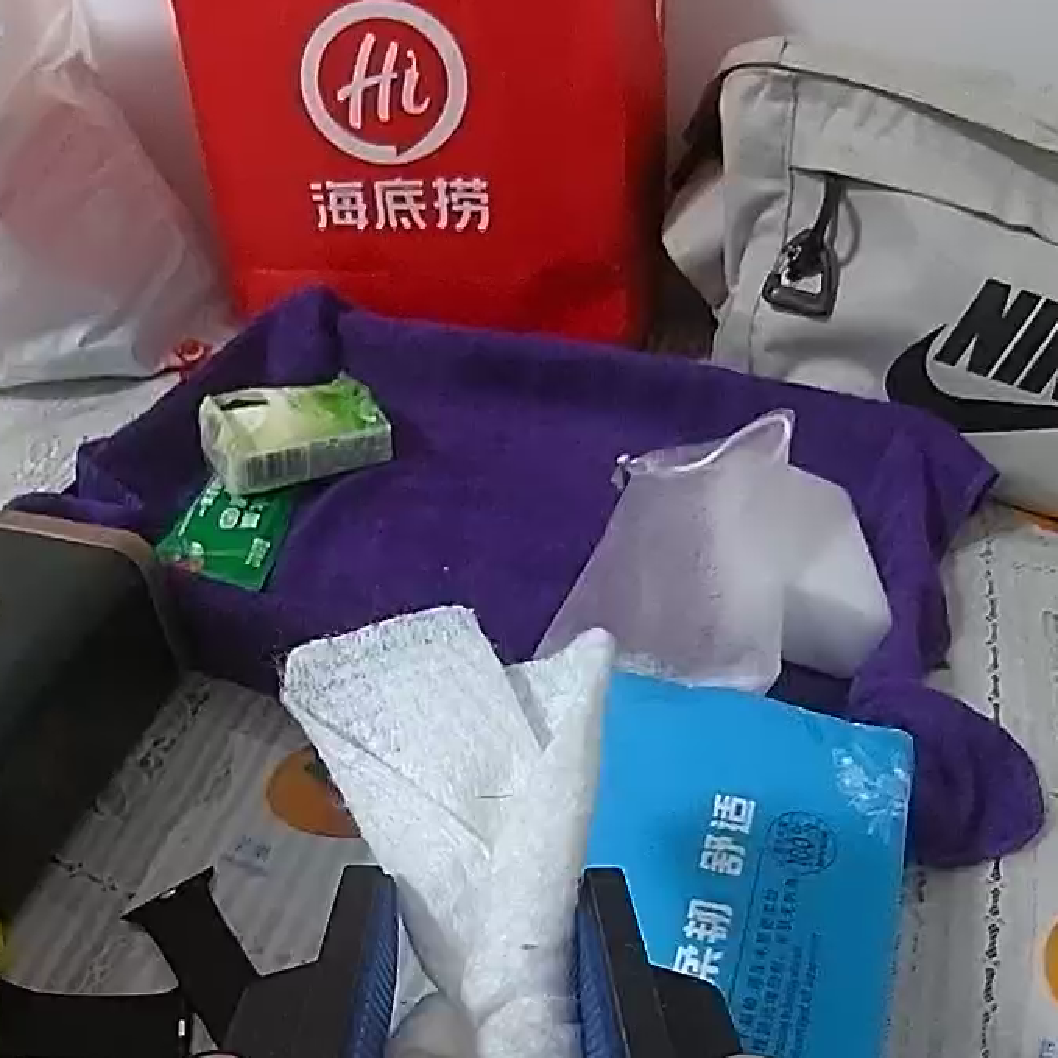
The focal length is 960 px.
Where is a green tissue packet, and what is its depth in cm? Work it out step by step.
Pixel: (292, 418)
Edges: (204, 451), (385, 419)
Size in the image = √((385 - 204)² + (451 - 419)²) = 184 px
True size ≈ 7.9 cm
Distance = focal length · true size / size in the image = 960 · 7.9 / 184 = 41.2 cm
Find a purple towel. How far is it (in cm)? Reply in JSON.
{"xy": [541, 465], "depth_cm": 41.5}
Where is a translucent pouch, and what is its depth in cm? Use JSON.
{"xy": [711, 557], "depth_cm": 31.6}
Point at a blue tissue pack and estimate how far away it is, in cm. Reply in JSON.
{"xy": [773, 870], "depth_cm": 20.1}
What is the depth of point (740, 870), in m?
0.20
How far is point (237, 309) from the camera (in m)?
0.52
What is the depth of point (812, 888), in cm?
19.7
